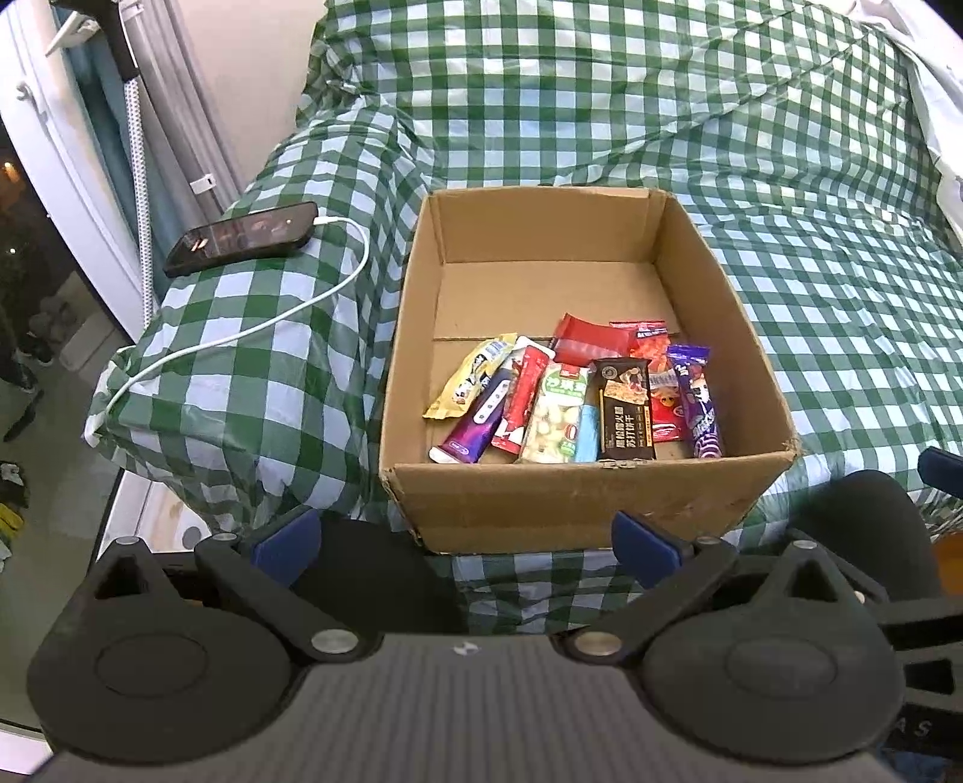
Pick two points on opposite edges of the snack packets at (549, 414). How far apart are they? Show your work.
True size ≈ 4.0 cm
Edge pixels: (531, 411), (580, 420)
Apparent size = √((580 - 531)² + (420 - 411)²) = 50 px
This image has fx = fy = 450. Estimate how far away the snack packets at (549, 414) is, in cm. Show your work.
Depth = focal length · true size / apparent size = 450 · 4.0 / 50 = 36.0 cm
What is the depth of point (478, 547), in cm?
34.2
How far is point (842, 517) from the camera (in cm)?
28.2
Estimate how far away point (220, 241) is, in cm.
36.5
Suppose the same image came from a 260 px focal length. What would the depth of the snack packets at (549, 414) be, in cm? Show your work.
Depth = focal length · true size / apparent size = 260 · 4.0 / 50 = 20.8 cm
